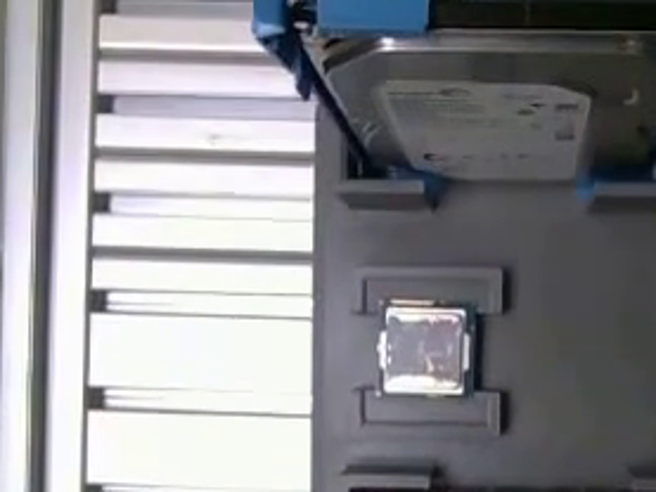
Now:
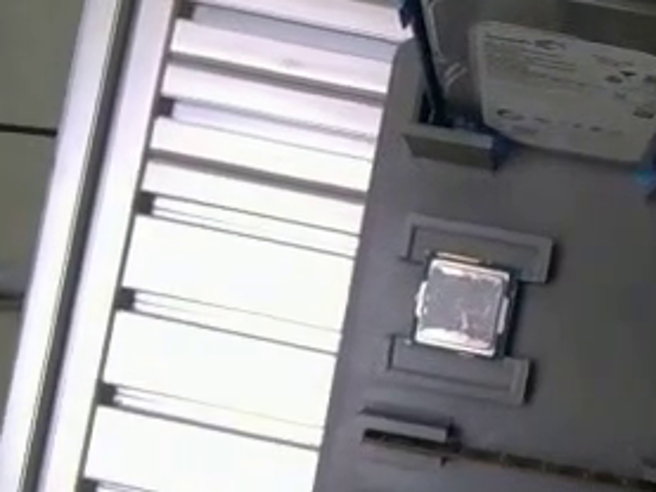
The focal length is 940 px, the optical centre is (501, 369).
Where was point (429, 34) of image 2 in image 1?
[335, 99]
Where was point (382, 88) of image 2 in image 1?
[310, 148]
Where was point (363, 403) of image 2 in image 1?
[345, 461]
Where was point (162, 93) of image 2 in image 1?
[95, 190]
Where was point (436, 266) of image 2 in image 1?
[392, 314]
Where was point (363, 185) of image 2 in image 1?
[308, 247]
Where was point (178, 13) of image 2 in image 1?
[98, 108]
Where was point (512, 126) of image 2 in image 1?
[441, 166]
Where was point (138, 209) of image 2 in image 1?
[92, 307]
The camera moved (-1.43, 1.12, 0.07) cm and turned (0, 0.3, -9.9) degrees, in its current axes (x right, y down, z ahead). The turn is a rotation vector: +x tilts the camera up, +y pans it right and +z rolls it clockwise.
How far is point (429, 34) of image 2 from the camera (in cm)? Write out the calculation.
Match in image 1: (335, 99)
Lens distortion: small
With the camera's turn undone = (335, 99) rotated by (0, -0.3, 9.9) degrees = (379, 74)
Parallax in x = 379 − 429 = -50 px
Pixels from centre = 379 − 501 = -122 px
Depth = (focal length × move right − pixels from centre × move ahead) ÷ parallax = (940 × (-1.43) − (-122) × 0.07) ÷ (-50) = (-1344.2 − (-8.54)) ÷ (-50) = -1335.66 ÷ (-50) = 26.7 cm
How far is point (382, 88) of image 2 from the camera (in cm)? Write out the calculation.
Match in image 1: (310, 148)
Lens distortion: small
With the camera's turn undone = (310, 148) rotated by (0, -0.3, 9.9) degrees = (346, 118)
Parallax in x = 346 − 382 = -36 px
Pixels from centre = 346 − 501 = -155 px
Depth = (focal length × move right − pixels from centre × move ahead) ÷ parallax = (940 × (-1.43) − (-155) × 0.07) ÷ (-36) = (-1344.2 − (-10.85)) ÷ (-36) = -1333.35 ÷ (-36) = 37.0 cm
